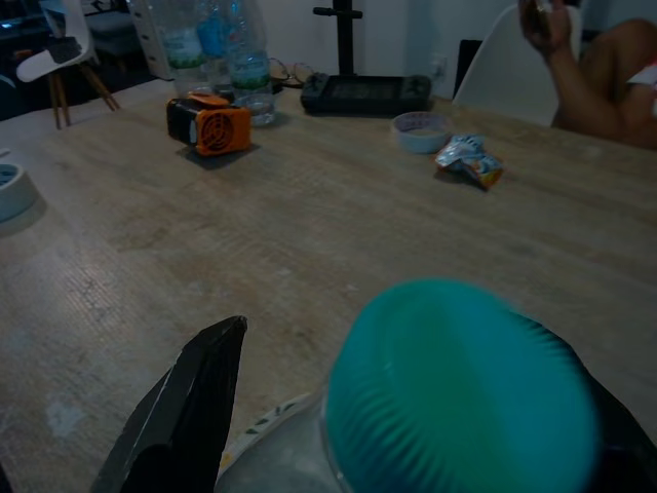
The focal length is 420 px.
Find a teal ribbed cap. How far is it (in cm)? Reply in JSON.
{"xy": [453, 397], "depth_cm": 6.6}
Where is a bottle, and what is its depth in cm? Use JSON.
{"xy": [242, 17], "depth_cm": 49.6}
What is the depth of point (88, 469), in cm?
22.6
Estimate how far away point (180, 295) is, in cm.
32.4
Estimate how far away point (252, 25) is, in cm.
50.0
